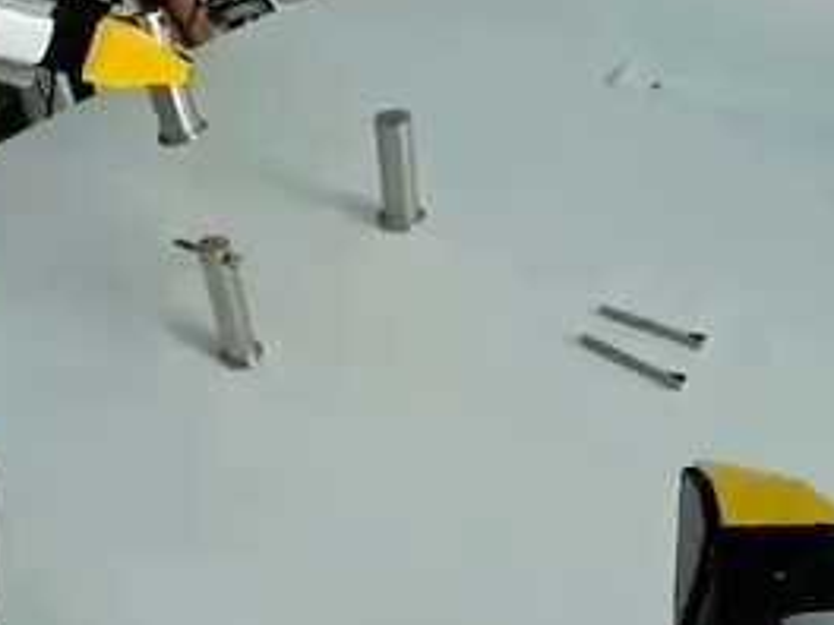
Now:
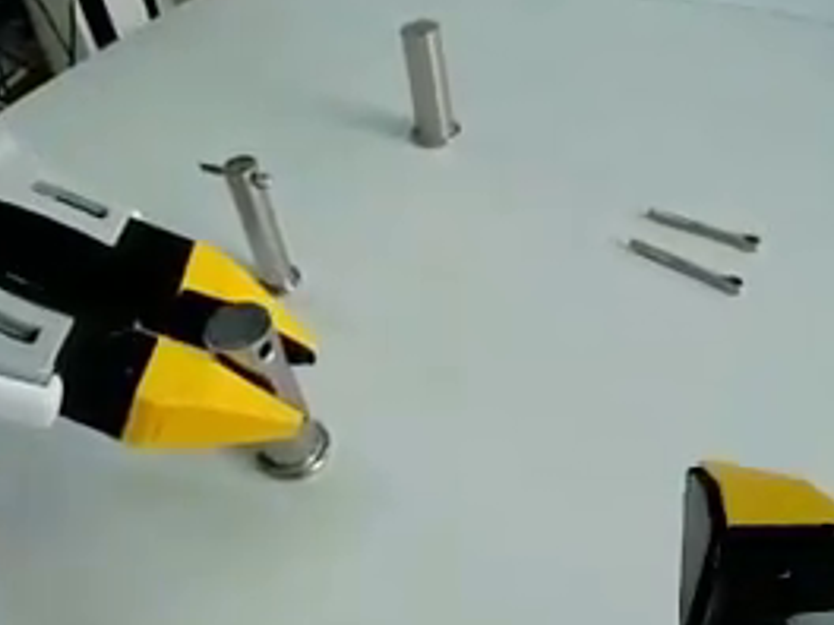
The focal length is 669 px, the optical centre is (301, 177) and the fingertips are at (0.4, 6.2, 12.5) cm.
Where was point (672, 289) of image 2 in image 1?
[620, 384]
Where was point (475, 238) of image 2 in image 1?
[434, 325]
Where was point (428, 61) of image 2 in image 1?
[398, 150]
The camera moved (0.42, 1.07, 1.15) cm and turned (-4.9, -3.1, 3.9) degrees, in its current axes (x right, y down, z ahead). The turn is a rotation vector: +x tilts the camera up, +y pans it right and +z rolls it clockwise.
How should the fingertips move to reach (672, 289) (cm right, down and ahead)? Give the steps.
In image 1: (620, 384)
Lens distortion: too large to triangulate
Depth ≈ 22.8 cm
Right of the camera ≈ 14.3 cm
Down from the camera ≈ 4.3 cm
From the fingertips = (right, down, depth) - fingertips = (14.3, 4.3, 22.8) - (0.4, 6.2, 12.5) = (13.9, -1.9, 10.3) cm
Between the fingers? no
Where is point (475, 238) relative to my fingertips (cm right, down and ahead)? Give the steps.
In image 1: (434, 325)
Lens distortion: too large to triangulate
Depth ≈ 28.3 cm
Right of the camera = (x - centre x) × depth / focal length = (475 - 301) × 28.3 / 669 = 7.4 cm
Down from the camera = (y - centre y) × depth / focal length = (238 - 177) × 28.3 / 669 = 2.6 cm
From the fingertips = (right, down, depth) - fingertips = (7.4, 2.6, 28.3) - (0.4, 6.2, 12.5) = (7.0, -3.6, 15.8) cm
Between the fingers? no
